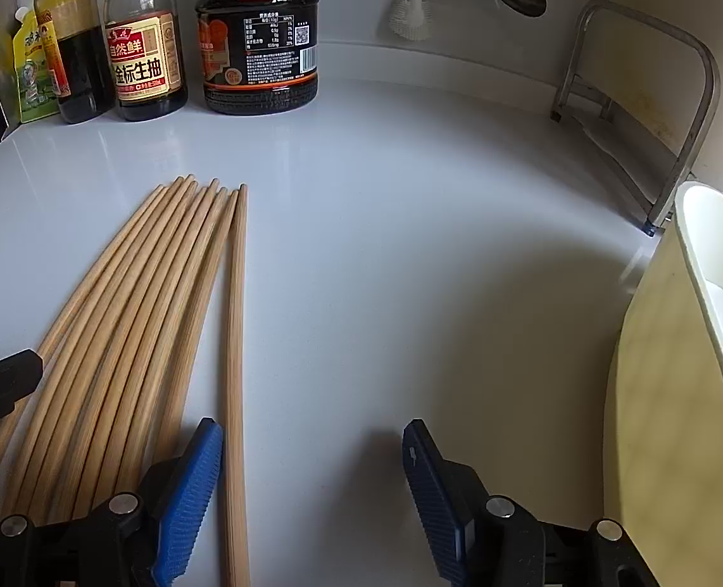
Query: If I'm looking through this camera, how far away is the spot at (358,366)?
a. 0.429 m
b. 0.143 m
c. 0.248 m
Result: b.
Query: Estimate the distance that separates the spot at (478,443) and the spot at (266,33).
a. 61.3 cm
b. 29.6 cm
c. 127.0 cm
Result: b.
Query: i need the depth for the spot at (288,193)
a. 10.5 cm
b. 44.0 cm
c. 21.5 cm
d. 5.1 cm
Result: c.
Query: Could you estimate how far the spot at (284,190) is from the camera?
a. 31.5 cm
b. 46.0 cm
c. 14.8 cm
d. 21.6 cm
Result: d.
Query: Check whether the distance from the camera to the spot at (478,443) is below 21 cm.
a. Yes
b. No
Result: a.
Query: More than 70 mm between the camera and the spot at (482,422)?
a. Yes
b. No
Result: a.
